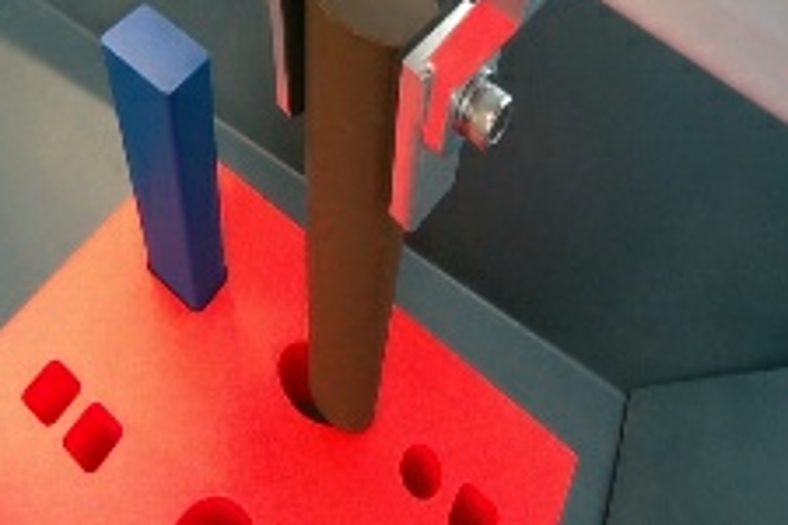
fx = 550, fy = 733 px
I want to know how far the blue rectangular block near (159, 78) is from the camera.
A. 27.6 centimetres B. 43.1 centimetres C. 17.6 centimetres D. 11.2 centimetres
C
